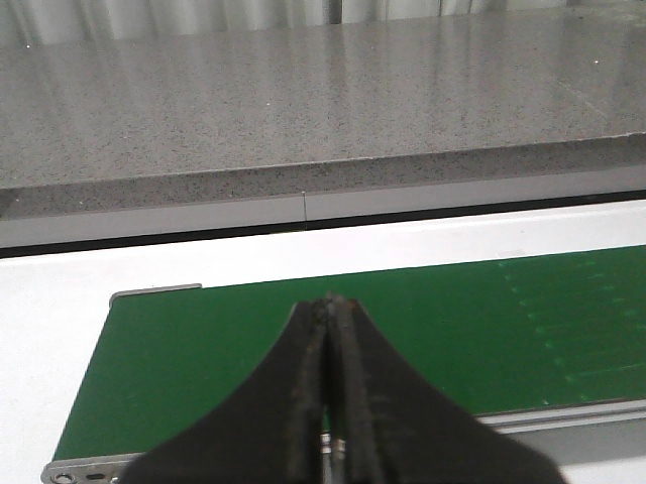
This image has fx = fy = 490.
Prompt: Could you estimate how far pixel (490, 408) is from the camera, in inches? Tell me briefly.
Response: That's 12.7 inches.

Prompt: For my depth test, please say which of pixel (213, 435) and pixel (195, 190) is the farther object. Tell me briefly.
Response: Pixel (195, 190) is the farther one.

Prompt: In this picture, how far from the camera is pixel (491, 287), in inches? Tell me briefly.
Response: Roughly 16.4 inches from the viewpoint.

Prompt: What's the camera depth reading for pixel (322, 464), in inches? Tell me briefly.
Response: It's 2.8 inches away.

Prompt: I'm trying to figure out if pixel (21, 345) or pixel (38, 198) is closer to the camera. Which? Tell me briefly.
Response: It looks like pixel (21, 345) is nearer.

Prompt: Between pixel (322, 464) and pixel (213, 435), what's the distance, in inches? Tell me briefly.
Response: It's about 0.7 inches.

